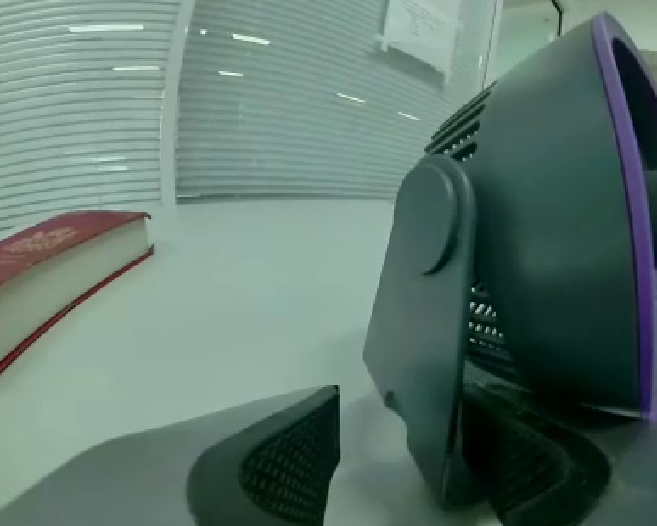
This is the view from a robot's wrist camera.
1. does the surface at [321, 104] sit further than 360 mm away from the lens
yes
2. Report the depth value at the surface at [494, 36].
approx. 770 mm
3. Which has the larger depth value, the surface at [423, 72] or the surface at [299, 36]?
the surface at [423, 72]
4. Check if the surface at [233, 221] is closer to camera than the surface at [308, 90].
yes
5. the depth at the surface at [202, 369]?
approx. 150 mm
